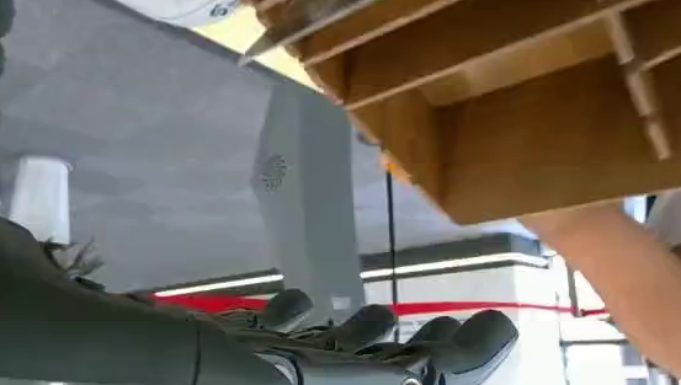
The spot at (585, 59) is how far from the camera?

Approximately 23.0 cm.

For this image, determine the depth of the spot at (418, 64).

Roughly 19.7 cm from the viewpoint.

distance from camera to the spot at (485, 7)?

Approximately 18.4 cm.

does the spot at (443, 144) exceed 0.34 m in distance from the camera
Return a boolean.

False

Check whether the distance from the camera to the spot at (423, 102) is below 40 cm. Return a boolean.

True

